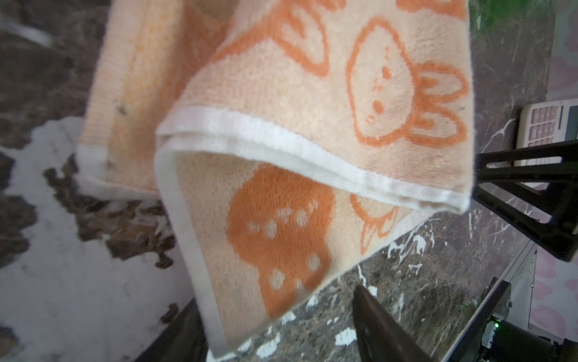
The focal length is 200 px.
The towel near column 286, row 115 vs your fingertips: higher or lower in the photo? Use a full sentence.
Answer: The towel near column 286, row 115 is higher in the photo.
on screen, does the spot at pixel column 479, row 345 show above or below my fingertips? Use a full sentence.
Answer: The spot at pixel column 479, row 345 appears below the fingertips in the frame.
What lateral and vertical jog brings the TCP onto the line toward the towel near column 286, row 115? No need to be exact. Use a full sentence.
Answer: To point right at the towel near column 286, row 115, I need to shift 0 inches to the right and 3 inches up.
